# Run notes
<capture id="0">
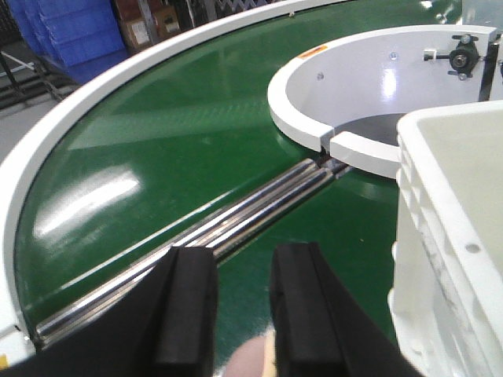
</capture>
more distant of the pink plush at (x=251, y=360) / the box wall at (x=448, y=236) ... The pink plush.
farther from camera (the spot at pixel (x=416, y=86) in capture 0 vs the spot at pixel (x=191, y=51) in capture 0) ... The spot at pixel (x=191, y=51) in capture 0.
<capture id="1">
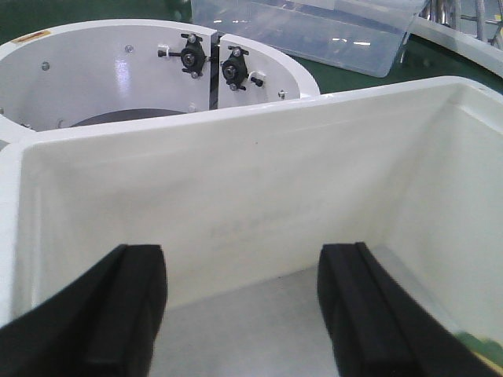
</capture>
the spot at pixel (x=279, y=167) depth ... 0.33 metres.
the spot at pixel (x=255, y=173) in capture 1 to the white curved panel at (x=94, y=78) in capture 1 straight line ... 0.75 metres.
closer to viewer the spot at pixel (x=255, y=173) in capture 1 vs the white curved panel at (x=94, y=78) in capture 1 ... The spot at pixel (x=255, y=173) in capture 1.
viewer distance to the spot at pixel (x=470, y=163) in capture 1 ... 0.36 metres.
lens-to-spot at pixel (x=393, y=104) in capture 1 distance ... 0.34 metres.
